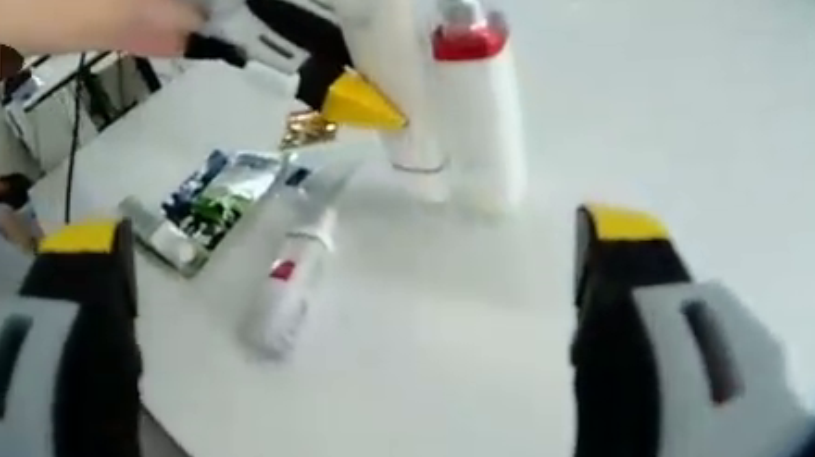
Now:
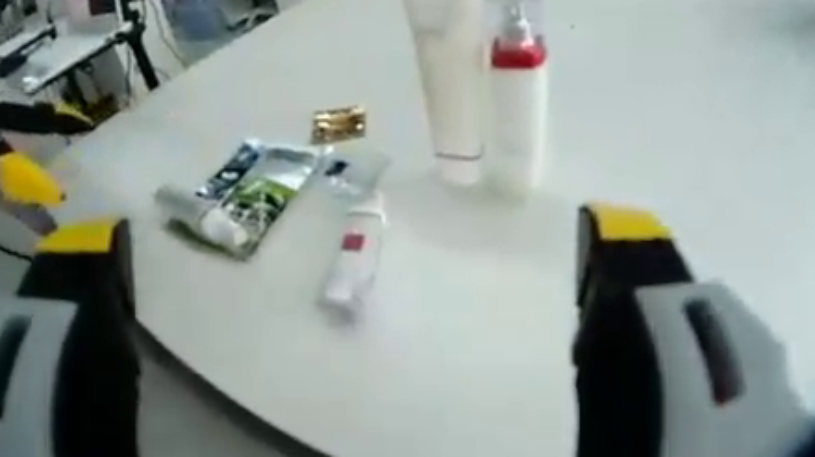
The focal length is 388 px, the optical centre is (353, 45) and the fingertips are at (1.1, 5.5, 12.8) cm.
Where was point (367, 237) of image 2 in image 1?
[300, 264]
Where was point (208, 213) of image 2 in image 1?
[160, 228]
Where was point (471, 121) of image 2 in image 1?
[424, 126]
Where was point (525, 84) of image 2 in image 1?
[481, 78]
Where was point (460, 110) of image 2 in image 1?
[408, 114]
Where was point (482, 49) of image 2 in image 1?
[422, 38]
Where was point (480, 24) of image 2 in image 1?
[415, 8]
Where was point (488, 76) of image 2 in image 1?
[434, 72]
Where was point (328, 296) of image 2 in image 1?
[250, 330]
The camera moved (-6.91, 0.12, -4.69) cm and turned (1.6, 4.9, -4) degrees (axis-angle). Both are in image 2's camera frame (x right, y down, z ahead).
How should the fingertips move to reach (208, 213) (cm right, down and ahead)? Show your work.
Same point in image 1: (160, 228)
Lens distortion: too large to triangulate
Depth by eye ≈ 29.6 cm
Right of the camera ≈ -12.5 cm
Down from the camera ≈ 14.5 cm
From the fingertips = (right, down, depth) − fingertips = (-12.5, 14.5, 29.6) − (1.1, 5.5, 12.8) = (-13.6, 9.0, 16.8) cm
Between the fingers? no
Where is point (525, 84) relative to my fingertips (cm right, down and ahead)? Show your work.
Same point in image 1: (481, 78)
Lens distortion: too large to triangulate
Depth by eye ≈ 23.7 cm
Right of the camera ≈ 11.3 cm
Down from the camera ≈ 2.5 cm
From the fingertips = (right, down, depth) − fingertips = (11.3, 2.5, 23.7) − (1.1, 5.5, 12.8) = (10.2, -3.0, 10.9) cm
Between the fingers? no
